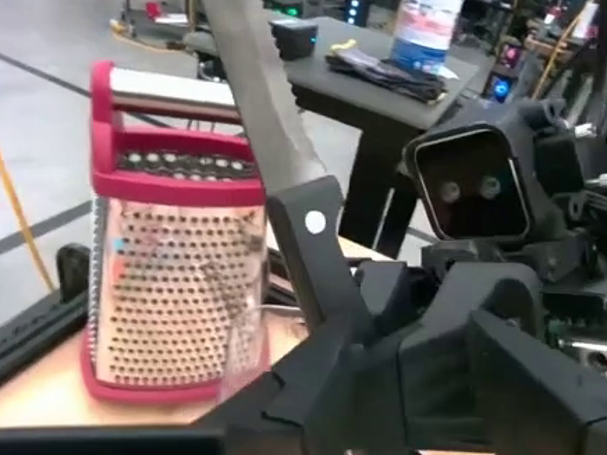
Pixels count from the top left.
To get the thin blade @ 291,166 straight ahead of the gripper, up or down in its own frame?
up

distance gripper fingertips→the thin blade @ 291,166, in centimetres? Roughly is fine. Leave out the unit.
5

